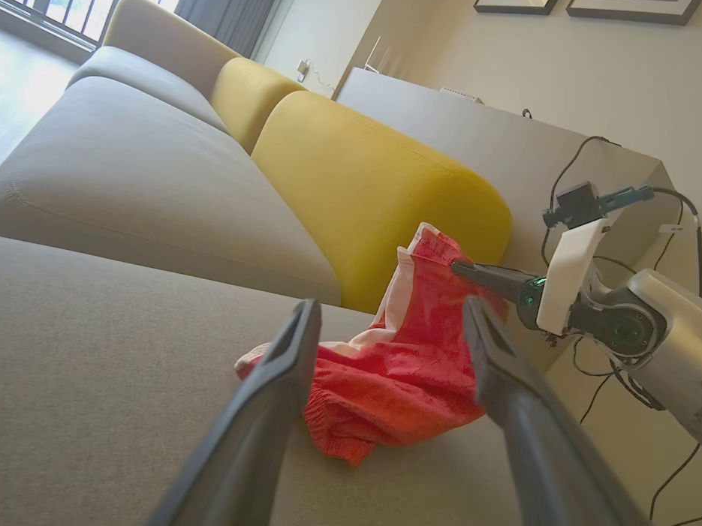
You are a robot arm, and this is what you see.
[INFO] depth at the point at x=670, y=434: 0.738 m.
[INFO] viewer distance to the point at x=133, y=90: 1.295 m.
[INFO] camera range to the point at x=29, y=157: 0.577 m.
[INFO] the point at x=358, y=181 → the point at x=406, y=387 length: 0.674 m.
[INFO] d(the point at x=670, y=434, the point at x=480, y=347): 1.033 m.
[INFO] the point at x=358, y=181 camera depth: 0.928 m.
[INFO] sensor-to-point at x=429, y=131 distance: 1.264 m.
